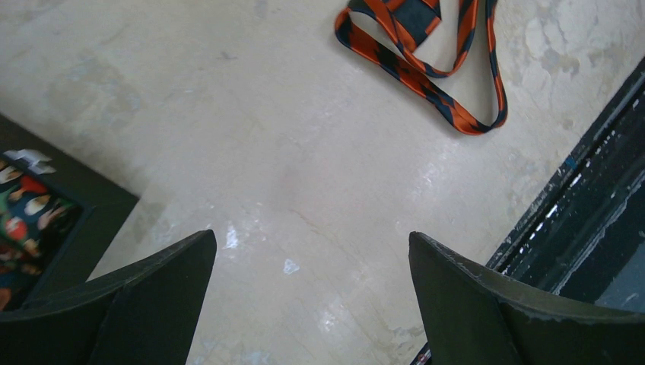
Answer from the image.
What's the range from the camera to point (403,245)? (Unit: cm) 36.7 centimetres
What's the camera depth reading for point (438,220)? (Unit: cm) 36.9 centimetres
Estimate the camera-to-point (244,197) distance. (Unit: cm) 35.1 centimetres
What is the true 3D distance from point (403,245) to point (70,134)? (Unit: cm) 37.1 centimetres
